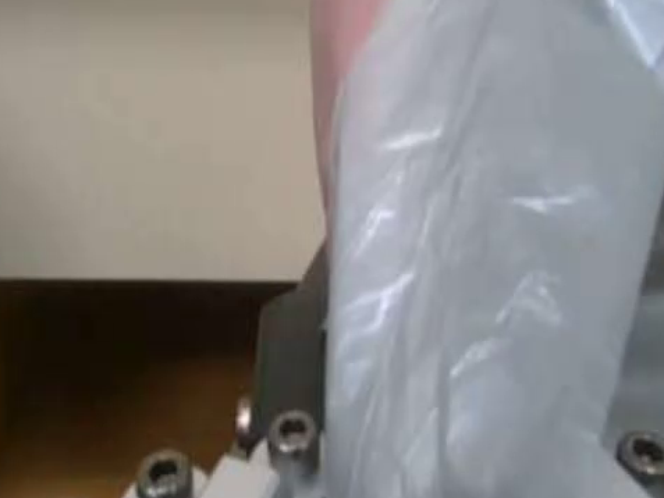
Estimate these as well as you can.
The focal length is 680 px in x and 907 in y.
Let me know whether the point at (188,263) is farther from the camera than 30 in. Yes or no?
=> no
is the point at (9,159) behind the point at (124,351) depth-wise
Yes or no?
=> no
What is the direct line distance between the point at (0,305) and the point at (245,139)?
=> 12.9 in
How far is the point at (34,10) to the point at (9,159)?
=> 2.3 in
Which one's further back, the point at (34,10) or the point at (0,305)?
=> the point at (0,305)
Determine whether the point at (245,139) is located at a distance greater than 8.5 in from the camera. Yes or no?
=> yes
